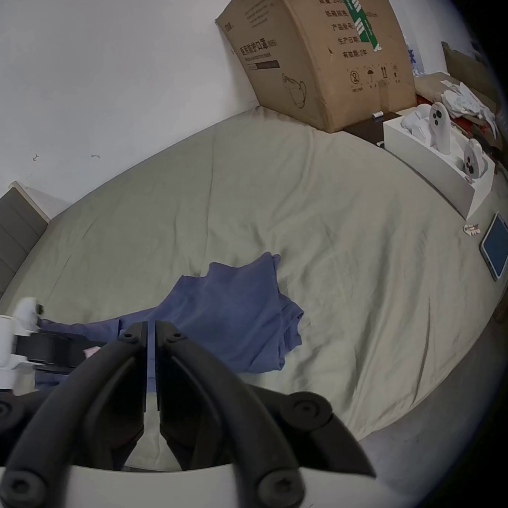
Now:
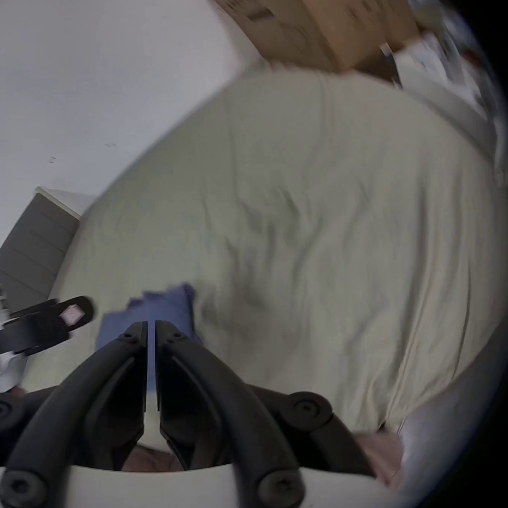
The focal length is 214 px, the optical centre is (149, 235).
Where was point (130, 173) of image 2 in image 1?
[108, 188]
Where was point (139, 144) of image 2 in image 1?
[123, 162]
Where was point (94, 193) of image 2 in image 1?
[69, 200]
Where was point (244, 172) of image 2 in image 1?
[218, 203]
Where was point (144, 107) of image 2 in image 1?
[136, 127]
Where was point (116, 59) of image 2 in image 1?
[122, 76]
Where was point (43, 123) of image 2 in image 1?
[37, 120]
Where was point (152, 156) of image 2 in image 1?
[133, 176]
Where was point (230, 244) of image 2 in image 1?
[193, 266]
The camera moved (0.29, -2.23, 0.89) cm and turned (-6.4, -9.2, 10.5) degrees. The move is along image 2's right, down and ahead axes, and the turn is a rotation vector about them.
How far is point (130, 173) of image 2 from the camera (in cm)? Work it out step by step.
Same point in image 1: (108, 188)
Lens distortion: small
Corrected for the turn = (108, 188) rotated by (6.4, 9.2, -10.5) degrees = (132, 169)
Shift in y = 169 − 173 = -4 px, too small to triangulate
Depth ≈ 108.5 cm
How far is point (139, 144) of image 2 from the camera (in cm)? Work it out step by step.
Same point in image 1: (123, 162)
Lens distortion: too large to triangulate
Depth ≈ 110.6 cm
